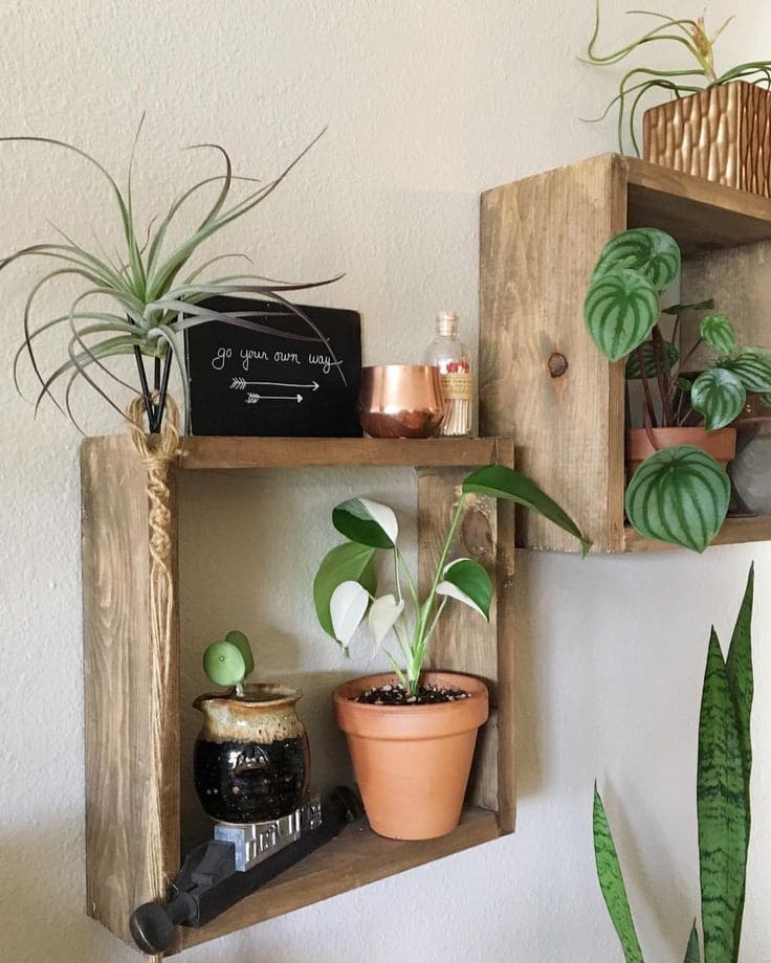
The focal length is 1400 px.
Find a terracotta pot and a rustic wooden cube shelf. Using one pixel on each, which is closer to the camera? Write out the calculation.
Terracotta pot: pixel (412, 754), depth ≈ 94.9 cm
Rustic wooden cube shelf: pixel (152, 675), depth ≈ 83.3 cm
Compare the depths: 83.3 < 94.9
Answer: rustic wooden cube shelf
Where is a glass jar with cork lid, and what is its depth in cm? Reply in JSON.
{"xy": [453, 376], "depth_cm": 100.4}
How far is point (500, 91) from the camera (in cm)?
112.4
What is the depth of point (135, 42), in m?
0.909
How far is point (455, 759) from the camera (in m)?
0.964
